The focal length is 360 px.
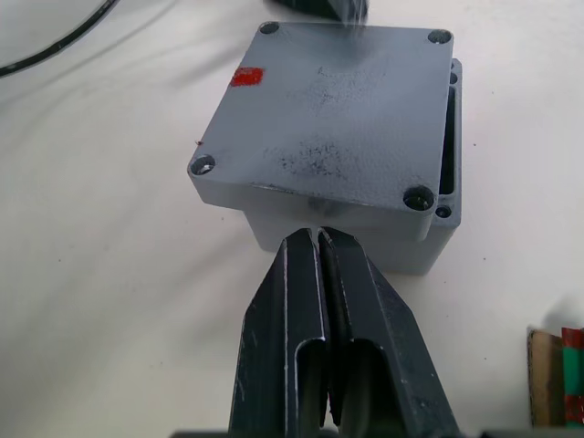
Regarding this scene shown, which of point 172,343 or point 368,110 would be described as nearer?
point 368,110

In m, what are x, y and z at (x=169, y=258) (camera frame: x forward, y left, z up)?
(0.162, 0.055, -0.020)

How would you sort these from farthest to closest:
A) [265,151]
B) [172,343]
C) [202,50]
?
[202,50] > [172,343] > [265,151]

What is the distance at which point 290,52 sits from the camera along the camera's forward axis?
129 mm

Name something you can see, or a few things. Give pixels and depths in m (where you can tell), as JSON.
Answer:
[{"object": "grey box", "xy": [412, 249]}, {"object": "grey lid", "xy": [328, 118], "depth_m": 0.109}]

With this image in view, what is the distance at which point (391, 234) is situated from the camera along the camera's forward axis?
99 millimetres

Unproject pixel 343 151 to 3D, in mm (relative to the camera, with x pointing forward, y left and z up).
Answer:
(101, -15, 18)

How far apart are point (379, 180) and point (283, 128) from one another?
0.035 m

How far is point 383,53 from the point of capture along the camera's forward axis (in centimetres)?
12.2

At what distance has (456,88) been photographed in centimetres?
13.3

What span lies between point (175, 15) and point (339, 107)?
20.8 cm

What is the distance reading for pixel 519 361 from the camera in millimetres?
122

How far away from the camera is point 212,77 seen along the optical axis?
21.9cm

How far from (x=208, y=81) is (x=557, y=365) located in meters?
0.215

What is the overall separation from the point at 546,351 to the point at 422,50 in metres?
0.110

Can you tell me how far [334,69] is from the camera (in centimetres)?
12.0

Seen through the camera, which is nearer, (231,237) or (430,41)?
(430,41)

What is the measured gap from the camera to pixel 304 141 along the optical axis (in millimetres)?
106
